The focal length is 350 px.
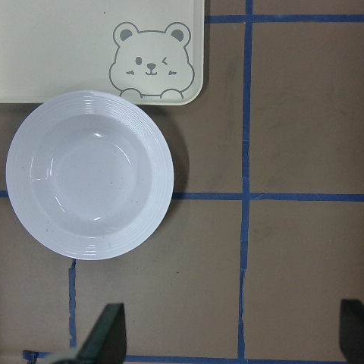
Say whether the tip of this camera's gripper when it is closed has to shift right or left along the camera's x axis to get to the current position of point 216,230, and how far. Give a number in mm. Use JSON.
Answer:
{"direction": "right", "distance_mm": 26}

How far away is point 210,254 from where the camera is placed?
49.4 cm

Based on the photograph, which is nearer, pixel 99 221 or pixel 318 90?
pixel 318 90

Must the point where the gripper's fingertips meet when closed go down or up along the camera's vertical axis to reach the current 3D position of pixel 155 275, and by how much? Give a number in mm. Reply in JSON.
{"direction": "down", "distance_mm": 75}

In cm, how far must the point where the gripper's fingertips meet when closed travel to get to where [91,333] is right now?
6.4

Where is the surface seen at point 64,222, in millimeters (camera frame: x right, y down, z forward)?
(-161, 55, 493)

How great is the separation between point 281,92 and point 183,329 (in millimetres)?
362

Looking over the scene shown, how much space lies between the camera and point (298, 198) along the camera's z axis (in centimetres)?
47.5

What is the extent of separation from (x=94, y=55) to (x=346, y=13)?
34.4 centimetres

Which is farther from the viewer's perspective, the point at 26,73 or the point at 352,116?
the point at 26,73

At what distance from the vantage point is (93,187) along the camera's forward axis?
0.500 meters

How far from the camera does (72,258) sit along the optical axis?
51.6cm

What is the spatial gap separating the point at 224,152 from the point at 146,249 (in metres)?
0.177

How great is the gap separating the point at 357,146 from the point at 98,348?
0.447m

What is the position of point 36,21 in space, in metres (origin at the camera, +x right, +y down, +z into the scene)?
(-0.199, -0.220, 0.491)

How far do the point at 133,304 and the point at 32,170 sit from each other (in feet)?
0.767

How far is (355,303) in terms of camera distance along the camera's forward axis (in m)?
0.137

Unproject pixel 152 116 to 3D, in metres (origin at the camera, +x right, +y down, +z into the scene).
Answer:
(-0.040, -0.090, 0.488)

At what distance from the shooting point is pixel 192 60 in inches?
18.67

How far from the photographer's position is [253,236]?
0.486m

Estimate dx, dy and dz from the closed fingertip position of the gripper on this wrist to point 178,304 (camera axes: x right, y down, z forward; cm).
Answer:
(-2.8, 11.6, 34.6)

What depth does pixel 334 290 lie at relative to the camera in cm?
48.0

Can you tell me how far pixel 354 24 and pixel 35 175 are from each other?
47.4 cm

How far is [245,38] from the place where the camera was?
1.527 feet

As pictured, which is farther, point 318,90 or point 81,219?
point 81,219
